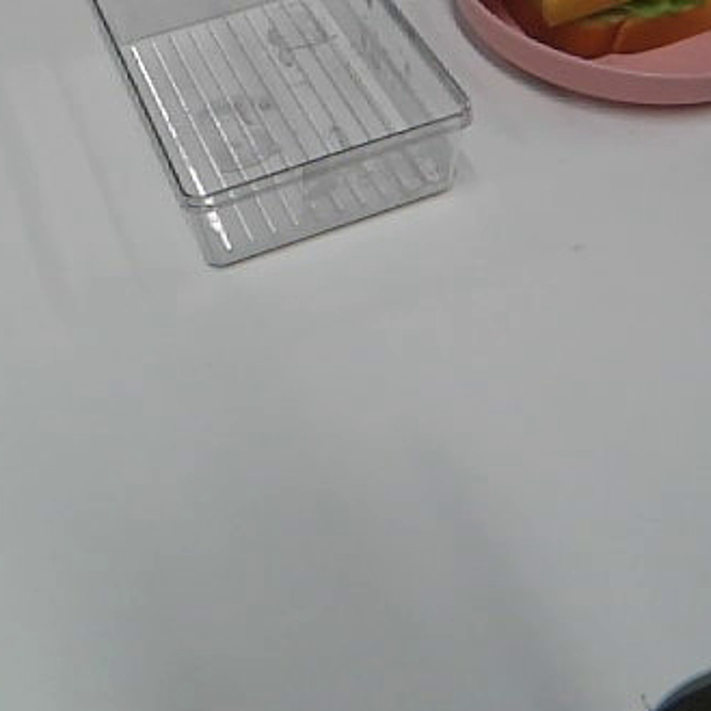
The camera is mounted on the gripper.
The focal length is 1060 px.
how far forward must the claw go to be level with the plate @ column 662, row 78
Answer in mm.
Around 394 millimetres
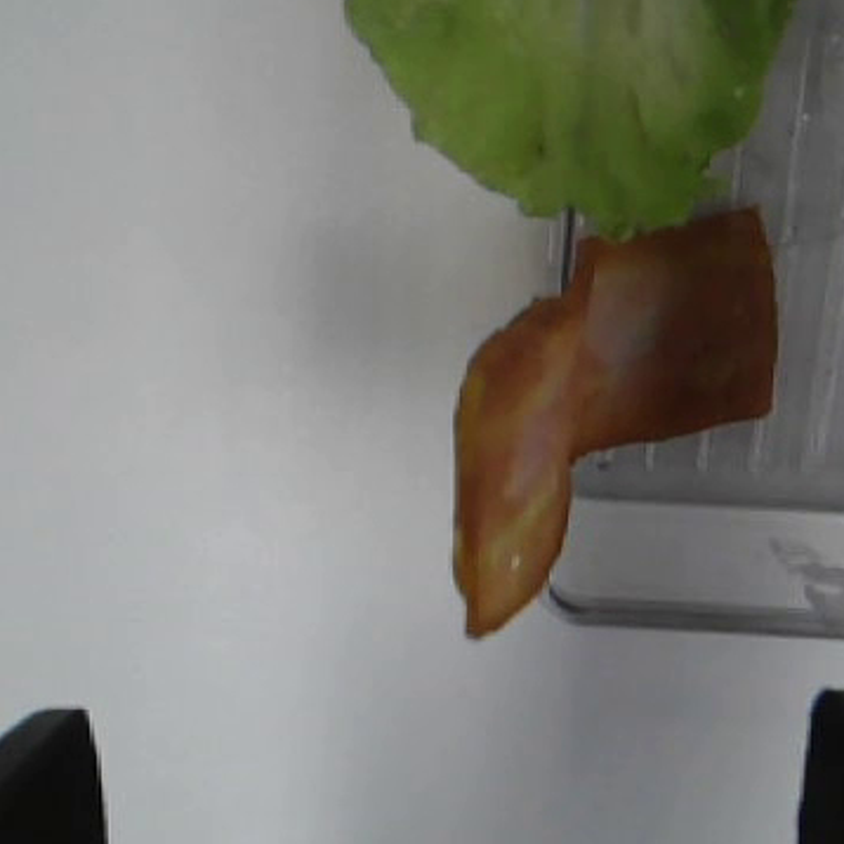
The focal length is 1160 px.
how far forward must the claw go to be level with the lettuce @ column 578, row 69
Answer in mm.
Around 87 millimetres
